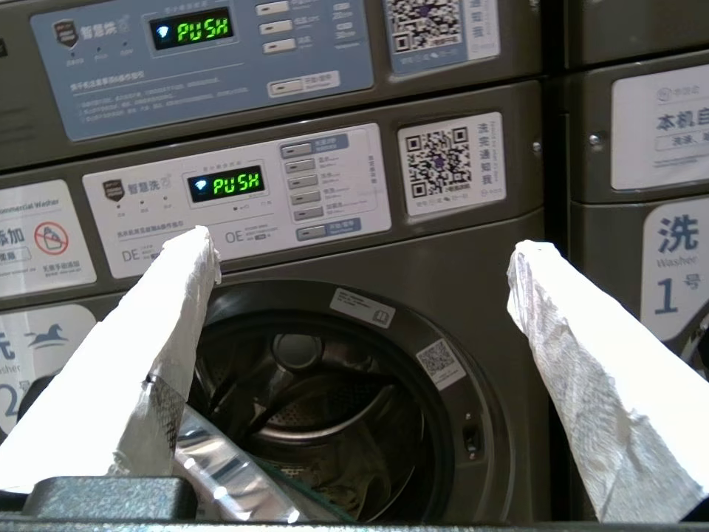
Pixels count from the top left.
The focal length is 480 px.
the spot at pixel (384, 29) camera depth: 43.0cm
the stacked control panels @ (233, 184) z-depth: 44.9cm
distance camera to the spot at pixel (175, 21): 40.6cm
